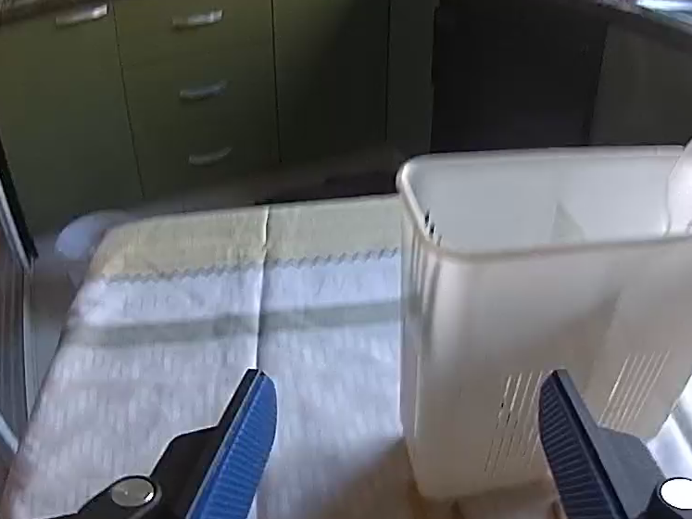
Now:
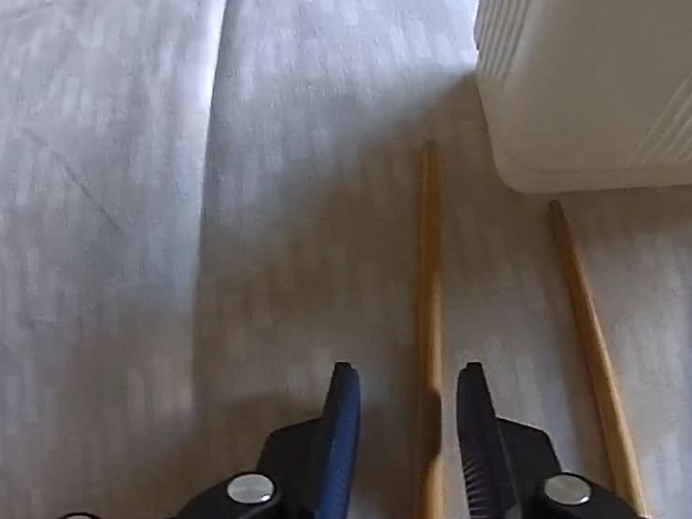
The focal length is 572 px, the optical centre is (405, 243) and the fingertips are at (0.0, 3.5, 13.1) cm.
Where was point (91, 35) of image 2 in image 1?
[171, 410]
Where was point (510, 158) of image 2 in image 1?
[424, 484]
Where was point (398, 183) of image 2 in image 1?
[365, 503]
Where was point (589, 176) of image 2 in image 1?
[469, 488]
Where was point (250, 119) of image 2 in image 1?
[281, 468]
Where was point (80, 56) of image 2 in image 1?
[166, 423]
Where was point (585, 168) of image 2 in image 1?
[463, 484]
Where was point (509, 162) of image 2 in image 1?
[424, 486]
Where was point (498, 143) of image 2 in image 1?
[417, 475]
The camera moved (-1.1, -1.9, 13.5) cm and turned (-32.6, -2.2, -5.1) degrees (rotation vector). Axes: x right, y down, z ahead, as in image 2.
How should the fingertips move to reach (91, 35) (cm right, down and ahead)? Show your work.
In image 1: (171, 410)
Lens distortion: too large to triangulate
Depth by eye: about 17.1 cm
Right of the camera: about -11.2 cm
Down from the camera: about -7.4 cm
From the fingertips = (right, down, depth) - fingertips = (-11.2, -7.4, 17.1) - (0.0, 3.5, 13.1) = (-11.2, -10.9, 4.0) cm
If I closed now, would that point be between the fingertips? no
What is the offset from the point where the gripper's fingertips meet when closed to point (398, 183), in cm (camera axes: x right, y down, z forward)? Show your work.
In image 1: (365, 503)
Lens distortion: too large to triangulate
Depth by eye: about 15.4 cm
Right of the camera = (x - centre x) * depth / focal length = (398 - 405) * 15.4 / 572 = -0.2 cm
Down from the camera = (y - centre y) * depth / focal length = (183 - 243) * 15.4 / 572 = -1.6 cm
From the fingertips = (right, down, depth) - fingertips = (-0.2, -1.6, 15.4) - (0.0, 3.5, 13.1) = (-0.2, -5.1, 2.3) cm
If I closed now, would that point be between the fingertips? no
